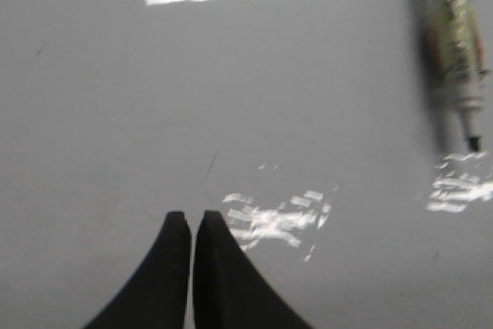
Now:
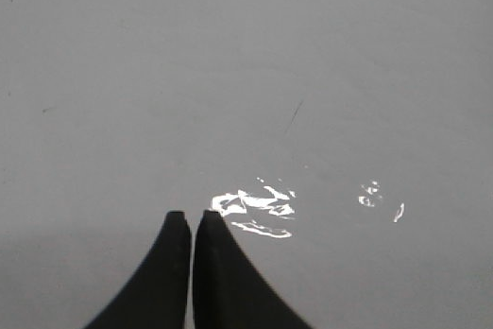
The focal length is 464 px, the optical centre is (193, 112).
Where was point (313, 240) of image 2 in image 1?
hidden
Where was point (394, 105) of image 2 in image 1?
[297, 151]
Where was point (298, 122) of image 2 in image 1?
[212, 174]
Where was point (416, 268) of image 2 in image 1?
[327, 303]
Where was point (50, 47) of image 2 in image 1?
out of view
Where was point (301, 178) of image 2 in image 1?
hidden
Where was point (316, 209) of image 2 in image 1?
hidden
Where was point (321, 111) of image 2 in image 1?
[232, 161]
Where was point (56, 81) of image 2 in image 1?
out of view
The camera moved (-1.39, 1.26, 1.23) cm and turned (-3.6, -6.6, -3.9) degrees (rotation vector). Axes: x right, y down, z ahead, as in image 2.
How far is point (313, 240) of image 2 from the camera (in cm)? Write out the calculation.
In image 1: hidden, so can't triangulate
Depth ≈ 19.6 cm
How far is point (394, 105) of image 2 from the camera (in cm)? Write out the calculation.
In image 1: (297, 151)
Lens distortion: small
Without the rotation = (297, 151) rotated by (3.6, 6.6, 3.9) degrees = (352, 132)
Shift in x = 352 − 394 = -42 px
Pixels from centre = 352 − 193 = 159 px
Depth = (focal length × move right − pixels from centre × move ahead) / shift = (464 × (-1.39) − 159 × 1.23) / (-42) = (-644.96 − 195.57) / (-42) = -840.53 / (-42) = 20.0 cm
